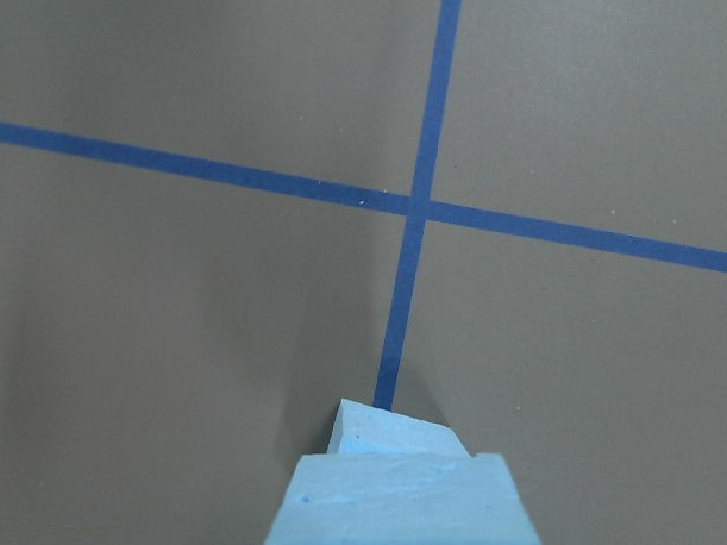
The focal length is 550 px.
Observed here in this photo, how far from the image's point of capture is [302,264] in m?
0.281

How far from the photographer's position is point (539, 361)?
0.931 ft

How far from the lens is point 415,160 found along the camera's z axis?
281 millimetres

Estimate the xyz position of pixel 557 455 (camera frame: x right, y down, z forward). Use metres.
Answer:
(0.100, 0.094, 0.285)

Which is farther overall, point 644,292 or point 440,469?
point 644,292

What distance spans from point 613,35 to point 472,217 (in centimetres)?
11.7

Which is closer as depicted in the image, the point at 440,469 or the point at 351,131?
the point at 440,469

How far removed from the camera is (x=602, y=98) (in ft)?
0.925

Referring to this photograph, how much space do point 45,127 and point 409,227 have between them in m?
0.190

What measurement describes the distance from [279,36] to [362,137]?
6.6cm

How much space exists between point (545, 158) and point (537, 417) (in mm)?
132

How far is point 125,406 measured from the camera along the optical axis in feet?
0.919

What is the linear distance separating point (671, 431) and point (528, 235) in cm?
12.6

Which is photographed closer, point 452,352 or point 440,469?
point 440,469

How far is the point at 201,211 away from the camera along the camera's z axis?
10.98 inches

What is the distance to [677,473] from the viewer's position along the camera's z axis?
286mm

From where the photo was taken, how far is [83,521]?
0.921 ft

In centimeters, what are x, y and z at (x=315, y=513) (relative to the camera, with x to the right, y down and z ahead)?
(-1.1, 5.4, 12.2)

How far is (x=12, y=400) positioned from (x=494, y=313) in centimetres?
25.0

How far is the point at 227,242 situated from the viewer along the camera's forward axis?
28.0 cm

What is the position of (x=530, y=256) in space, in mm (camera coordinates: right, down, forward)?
(85, -8, 283)
